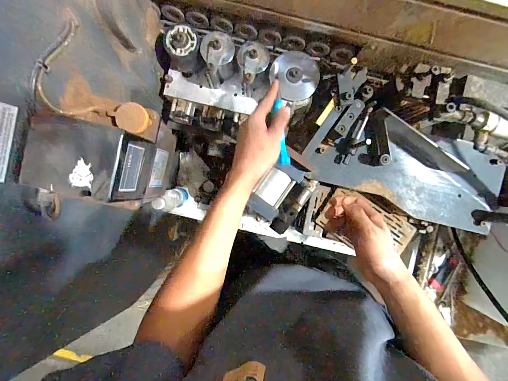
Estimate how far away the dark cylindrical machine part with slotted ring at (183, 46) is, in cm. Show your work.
Endpoints: (182, 24), (182, 72)
True size ~ 10.0 cm
Apparent size = 72 - 24 = 48 px
Focal length ~ 260 px
Distance = focal length * true size / apparent size = 260 * 10.0 / 48 = 54.2 cm
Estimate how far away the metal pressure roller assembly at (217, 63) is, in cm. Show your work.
Endpoints: (211, 31), (223, 82)
True size ~ 10.7 cm
Apparent size = sqrt((223 - 211)**2 + (82 - 31)**2) = 52 px
Distance = focal length * true size / apparent size = 260 * 10.7 / 52 = 53.5 cm
